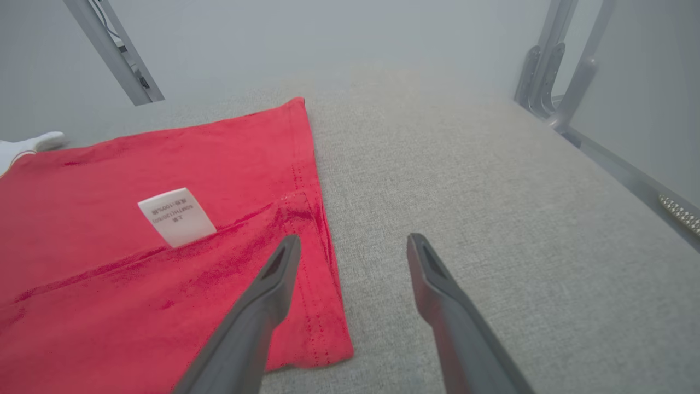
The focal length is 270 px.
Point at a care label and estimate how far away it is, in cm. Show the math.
Pixel: (176, 216)
Opposite edges: (157, 231), (198, 202)
Span in the image = sqrt((198 - 157)^2 + (231 - 202)^2) = 50 px
Real span ≈ 2.6 cm
Distance from the camera = focal length * real span / span in the image = 270 * 2.6 / 50 = 14.0 cm
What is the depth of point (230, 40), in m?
0.575
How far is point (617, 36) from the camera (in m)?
0.505
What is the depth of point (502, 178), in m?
0.189
